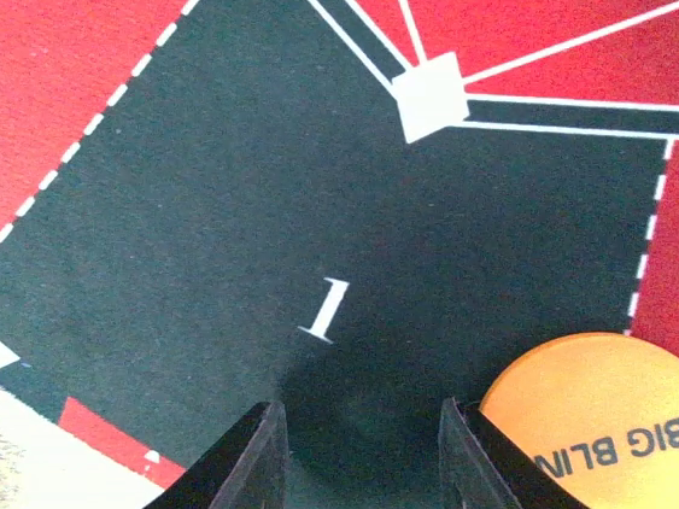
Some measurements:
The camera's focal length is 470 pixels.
From the surface at <227, 249> to the surface at <199, 12> it is 5 cm.
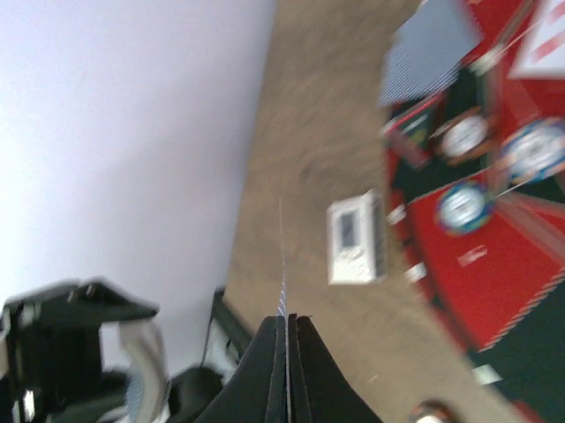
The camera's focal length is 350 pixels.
From the surface at <114, 225> to the surface at <62, 389> it is 43 cm.
